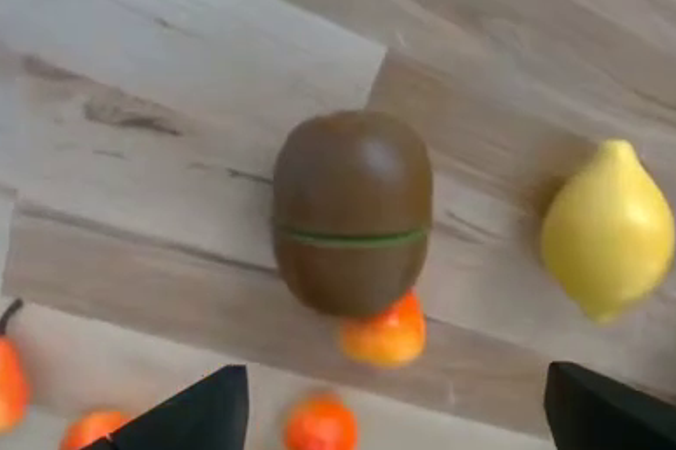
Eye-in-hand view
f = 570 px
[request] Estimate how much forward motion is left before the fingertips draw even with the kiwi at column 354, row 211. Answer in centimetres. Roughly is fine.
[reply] 7 cm
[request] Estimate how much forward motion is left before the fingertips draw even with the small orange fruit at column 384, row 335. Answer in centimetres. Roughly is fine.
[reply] 9 cm
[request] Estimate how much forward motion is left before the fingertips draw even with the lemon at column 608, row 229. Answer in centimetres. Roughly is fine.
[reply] 9 cm
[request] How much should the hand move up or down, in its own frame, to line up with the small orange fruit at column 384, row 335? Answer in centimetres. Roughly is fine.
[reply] down 3 cm
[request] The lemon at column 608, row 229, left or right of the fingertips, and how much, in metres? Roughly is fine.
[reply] right 0.07 m
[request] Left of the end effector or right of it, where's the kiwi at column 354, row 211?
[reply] left
